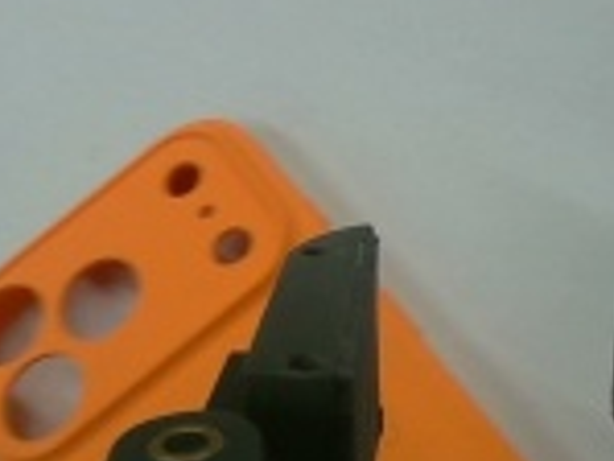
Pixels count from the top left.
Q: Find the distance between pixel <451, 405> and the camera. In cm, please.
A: Close to 13.6 cm.
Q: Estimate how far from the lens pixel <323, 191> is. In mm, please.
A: Its depth is about 180 mm.
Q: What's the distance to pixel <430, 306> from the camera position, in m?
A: The depth is 0.158 m.
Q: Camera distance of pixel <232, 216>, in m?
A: Roughly 0.169 m from the viewpoint.
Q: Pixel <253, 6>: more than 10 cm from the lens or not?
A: yes
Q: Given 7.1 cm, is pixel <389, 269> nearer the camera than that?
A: no
